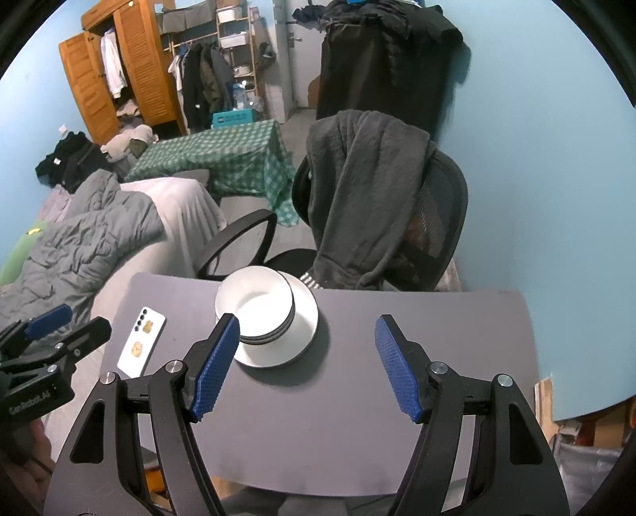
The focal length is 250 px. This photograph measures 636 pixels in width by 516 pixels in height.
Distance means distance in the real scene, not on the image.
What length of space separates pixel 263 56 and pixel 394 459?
234.8 centimetres

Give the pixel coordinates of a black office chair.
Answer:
(445, 210)

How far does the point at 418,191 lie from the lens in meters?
0.442

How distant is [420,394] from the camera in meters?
0.066

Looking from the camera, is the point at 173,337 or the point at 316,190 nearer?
the point at 173,337

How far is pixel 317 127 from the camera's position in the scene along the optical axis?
1.641 feet

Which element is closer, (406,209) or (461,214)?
(461,214)

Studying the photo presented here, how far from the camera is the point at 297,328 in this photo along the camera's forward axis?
0.367 metres

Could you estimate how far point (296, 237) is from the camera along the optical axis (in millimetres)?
1407

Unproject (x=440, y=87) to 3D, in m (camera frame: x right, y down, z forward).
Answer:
(0.501, -0.648, 0.670)

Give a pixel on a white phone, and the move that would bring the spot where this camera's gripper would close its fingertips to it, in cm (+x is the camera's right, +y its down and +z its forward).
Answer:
[142,341], offset (-33.7, 13.4, 26.2)

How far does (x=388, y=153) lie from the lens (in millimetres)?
443

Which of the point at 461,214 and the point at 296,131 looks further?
the point at 296,131

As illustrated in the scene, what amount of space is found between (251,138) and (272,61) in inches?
34.22

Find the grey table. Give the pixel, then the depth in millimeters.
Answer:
[338, 429], 313 millimeters

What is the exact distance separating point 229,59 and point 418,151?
2.155 meters

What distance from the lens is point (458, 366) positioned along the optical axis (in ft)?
1.153

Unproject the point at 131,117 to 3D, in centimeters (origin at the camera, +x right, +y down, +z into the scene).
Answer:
(-177.5, -140.6, 167.4)

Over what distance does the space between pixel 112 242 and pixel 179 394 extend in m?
1.001

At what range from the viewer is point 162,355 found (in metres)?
0.384
